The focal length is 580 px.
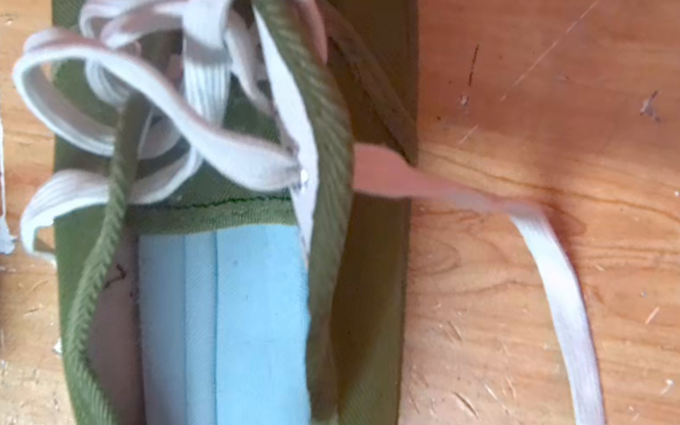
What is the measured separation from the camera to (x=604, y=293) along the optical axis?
0.577ft

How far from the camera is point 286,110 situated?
0.311ft

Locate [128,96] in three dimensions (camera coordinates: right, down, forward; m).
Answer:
(-0.048, -0.025, 0.129)

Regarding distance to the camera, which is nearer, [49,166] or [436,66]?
[436,66]

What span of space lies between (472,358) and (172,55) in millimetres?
125

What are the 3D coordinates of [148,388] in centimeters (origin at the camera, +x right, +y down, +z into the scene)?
(-5.4, 4.5, 16.5)

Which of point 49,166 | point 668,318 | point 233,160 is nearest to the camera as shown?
point 233,160

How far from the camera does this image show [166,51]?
0.380 ft

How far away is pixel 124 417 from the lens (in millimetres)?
151

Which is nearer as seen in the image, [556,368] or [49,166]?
[556,368]

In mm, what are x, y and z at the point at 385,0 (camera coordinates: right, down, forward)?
(11, -49, 140)

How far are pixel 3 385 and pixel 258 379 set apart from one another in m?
0.116

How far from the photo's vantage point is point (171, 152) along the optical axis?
0.127 m

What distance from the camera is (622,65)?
0.168 m

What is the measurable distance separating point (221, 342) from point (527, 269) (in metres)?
0.094

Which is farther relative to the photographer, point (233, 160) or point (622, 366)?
point (622, 366)

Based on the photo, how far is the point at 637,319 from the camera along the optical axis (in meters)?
0.175

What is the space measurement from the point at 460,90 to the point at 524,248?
0.049 m

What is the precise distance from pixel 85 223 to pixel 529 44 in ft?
0.434

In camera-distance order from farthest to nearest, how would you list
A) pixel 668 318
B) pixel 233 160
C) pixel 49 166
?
pixel 49 166, pixel 668 318, pixel 233 160

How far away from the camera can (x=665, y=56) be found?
0.544ft

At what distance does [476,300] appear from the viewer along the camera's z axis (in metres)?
0.184
